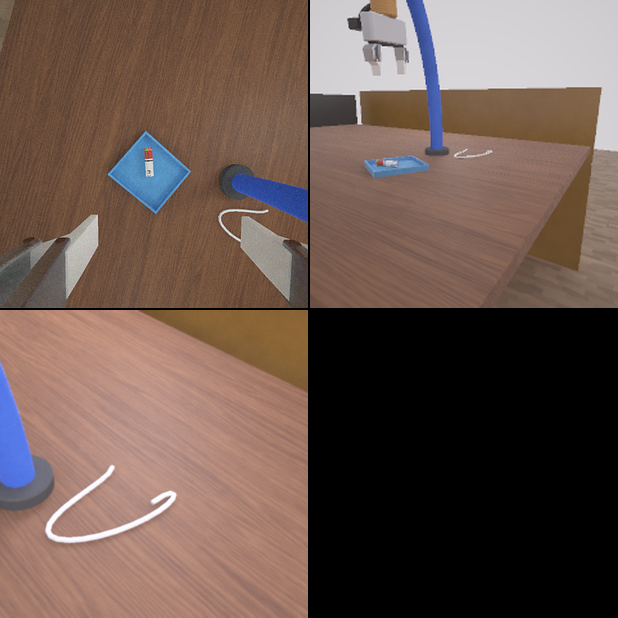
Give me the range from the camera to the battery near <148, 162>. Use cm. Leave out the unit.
33.1

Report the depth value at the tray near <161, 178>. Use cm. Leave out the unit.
35.5

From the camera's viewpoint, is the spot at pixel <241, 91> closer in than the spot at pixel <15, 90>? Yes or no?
no

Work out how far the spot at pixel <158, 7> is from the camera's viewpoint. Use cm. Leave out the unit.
34.8

